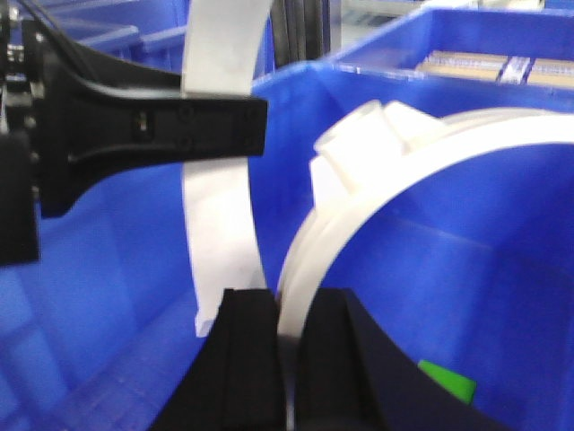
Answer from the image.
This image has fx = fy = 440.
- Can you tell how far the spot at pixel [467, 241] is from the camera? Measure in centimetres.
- It's about 46.4 centimetres away.
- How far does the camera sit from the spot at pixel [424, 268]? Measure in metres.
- The spot at pixel [424, 268] sits about 0.429 metres away.
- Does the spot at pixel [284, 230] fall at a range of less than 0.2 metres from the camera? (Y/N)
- N.
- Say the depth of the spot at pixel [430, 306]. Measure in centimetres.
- 38.7 centimetres or so.
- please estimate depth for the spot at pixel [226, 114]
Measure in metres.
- Looks like 0.165 metres.
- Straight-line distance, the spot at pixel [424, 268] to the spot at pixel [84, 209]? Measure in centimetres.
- 30.6 centimetres
